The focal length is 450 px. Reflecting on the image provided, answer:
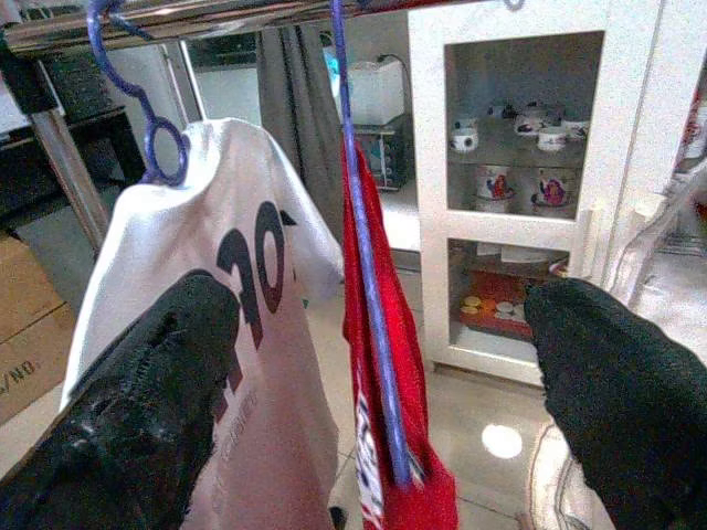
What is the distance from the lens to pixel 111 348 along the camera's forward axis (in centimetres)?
9.2

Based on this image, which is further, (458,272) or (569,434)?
(458,272)

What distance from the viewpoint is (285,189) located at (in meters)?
0.422

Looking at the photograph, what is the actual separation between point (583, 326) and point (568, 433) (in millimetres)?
21

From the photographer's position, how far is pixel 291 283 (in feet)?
1.510

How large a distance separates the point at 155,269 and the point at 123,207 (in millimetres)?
39

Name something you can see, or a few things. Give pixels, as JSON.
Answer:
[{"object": "red T-shirt", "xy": [402, 342]}, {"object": "purple plastic hanger", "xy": [145, 109]}]

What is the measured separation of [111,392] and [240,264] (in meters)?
0.304

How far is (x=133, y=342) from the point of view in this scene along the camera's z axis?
71mm

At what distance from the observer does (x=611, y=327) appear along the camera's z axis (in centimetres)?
7.9

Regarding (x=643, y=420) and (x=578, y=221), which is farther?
(x=578, y=221)

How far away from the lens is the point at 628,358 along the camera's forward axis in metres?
0.072

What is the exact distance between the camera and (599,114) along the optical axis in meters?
0.782

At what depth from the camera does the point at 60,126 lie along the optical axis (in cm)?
35.5

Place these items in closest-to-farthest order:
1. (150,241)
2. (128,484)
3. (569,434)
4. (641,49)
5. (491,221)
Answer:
(128,484)
(569,434)
(150,241)
(641,49)
(491,221)

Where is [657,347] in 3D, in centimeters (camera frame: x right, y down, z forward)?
(4.8, 1.4, 7.1)

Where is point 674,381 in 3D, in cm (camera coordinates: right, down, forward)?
(4.7, 1.8, 6.5)

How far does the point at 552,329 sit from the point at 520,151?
89.5cm
